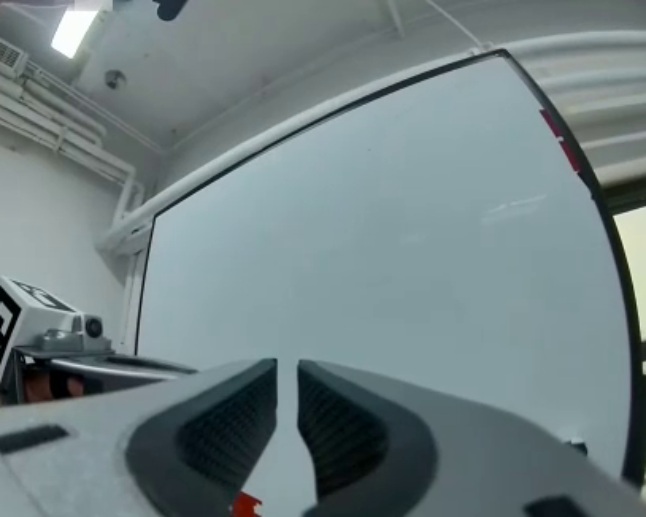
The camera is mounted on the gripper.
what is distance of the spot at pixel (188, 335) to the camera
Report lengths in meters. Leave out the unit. 0.56
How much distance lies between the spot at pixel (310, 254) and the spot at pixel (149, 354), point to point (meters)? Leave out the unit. 0.65
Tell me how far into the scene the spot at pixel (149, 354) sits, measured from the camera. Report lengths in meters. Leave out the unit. 0.64
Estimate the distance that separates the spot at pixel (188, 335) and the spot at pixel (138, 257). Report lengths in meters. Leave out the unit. 2.11
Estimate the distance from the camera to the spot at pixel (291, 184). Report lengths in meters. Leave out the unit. 0.51
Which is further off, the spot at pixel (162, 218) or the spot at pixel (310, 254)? spot at pixel (162, 218)
